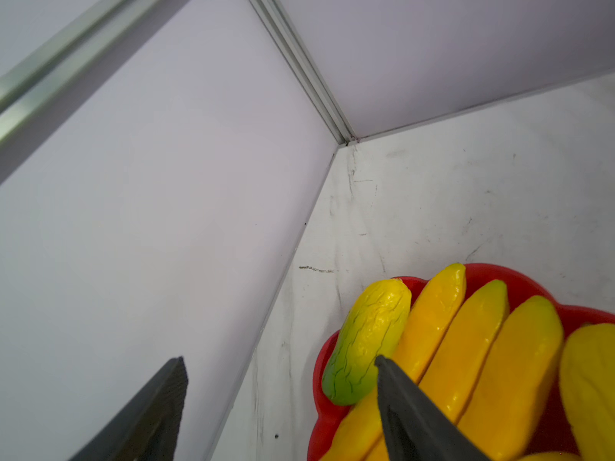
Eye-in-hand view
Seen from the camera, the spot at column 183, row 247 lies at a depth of 13.6 inches.
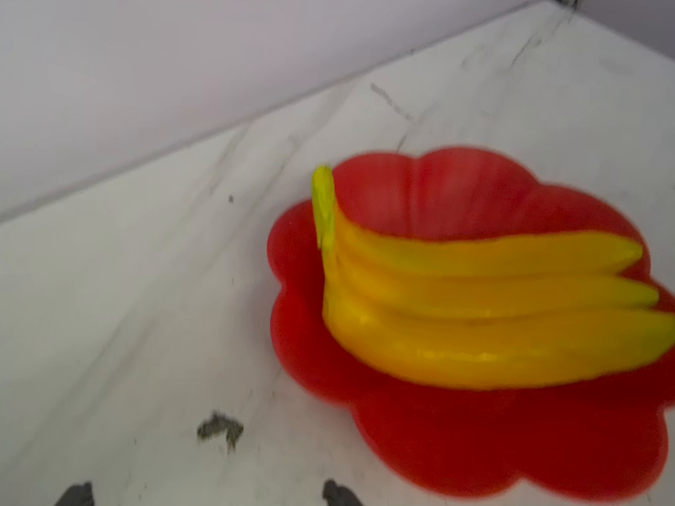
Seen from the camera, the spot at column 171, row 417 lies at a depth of 11.5 inches.
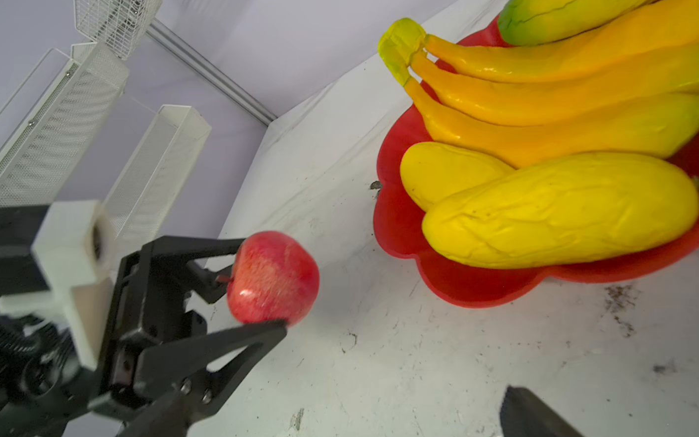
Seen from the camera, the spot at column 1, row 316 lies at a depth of 7.6 inches.
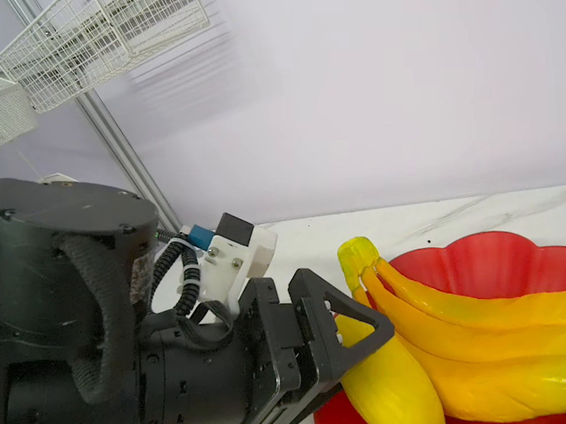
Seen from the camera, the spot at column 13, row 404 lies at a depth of 6.6 inches.
